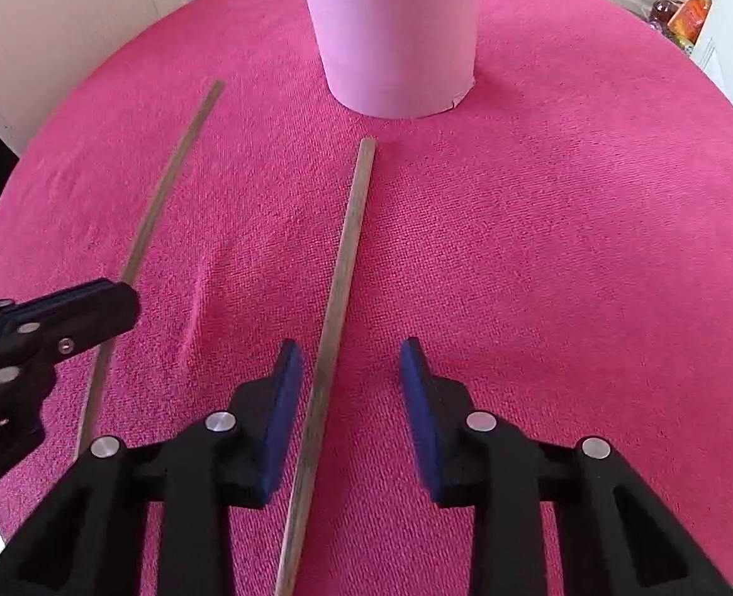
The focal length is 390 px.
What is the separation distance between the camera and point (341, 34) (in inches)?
5.46

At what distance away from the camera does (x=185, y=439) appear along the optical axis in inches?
2.94

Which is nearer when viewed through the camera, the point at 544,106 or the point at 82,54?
the point at 544,106

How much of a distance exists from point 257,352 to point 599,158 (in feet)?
0.57

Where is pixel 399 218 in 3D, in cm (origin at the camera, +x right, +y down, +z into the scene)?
(1.3, -3.2, 15.3)

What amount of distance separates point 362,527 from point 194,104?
0.763 ft

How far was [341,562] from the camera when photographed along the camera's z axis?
0.11 metres

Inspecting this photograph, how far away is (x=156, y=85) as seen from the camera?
0.21 meters

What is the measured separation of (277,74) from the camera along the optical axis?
197 millimetres

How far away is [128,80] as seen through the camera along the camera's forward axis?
0.728 ft

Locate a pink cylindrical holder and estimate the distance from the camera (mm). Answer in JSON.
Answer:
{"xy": [386, 2], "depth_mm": 116}

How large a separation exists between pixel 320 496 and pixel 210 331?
2.95 inches

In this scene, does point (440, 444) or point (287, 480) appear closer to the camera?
point (440, 444)

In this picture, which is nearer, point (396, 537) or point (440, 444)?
point (440, 444)

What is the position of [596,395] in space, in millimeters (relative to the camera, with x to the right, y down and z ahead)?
(82, 37, 119)

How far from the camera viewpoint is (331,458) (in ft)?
0.41

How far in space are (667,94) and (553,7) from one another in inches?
4.28

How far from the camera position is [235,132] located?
7.18 inches
